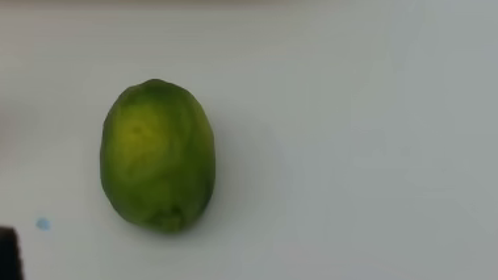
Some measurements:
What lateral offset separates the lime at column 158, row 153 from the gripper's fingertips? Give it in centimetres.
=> Left by 5.8 cm.
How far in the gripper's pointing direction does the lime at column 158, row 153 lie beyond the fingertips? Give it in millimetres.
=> 239 mm.
